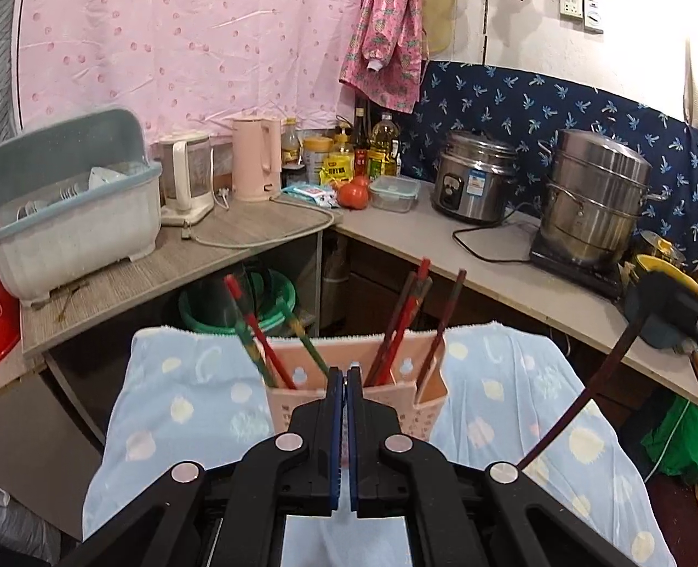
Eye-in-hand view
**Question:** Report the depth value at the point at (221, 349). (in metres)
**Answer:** Estimated at 0.47m.

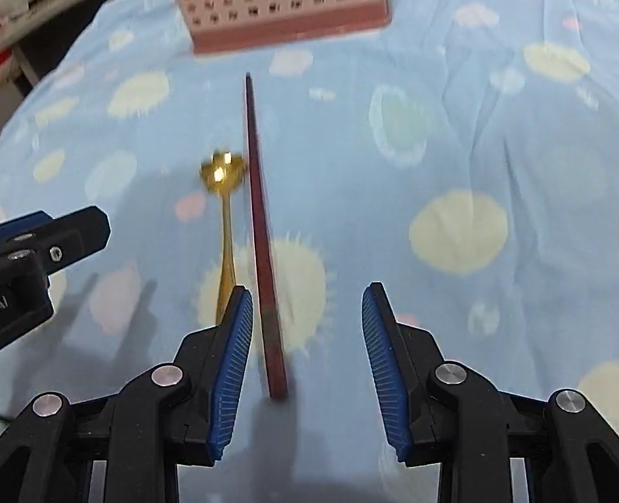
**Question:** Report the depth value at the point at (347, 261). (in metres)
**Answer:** Estimated at 0.19m.

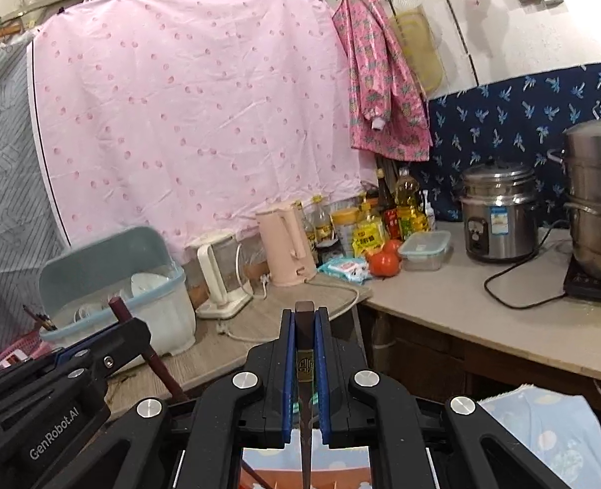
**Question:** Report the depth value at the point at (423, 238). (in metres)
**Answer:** Estimated at 0.93m.

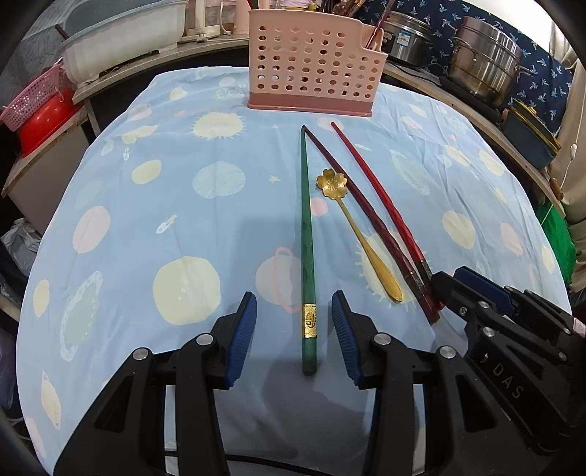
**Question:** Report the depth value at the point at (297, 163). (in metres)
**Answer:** Estimated at 0.20m.

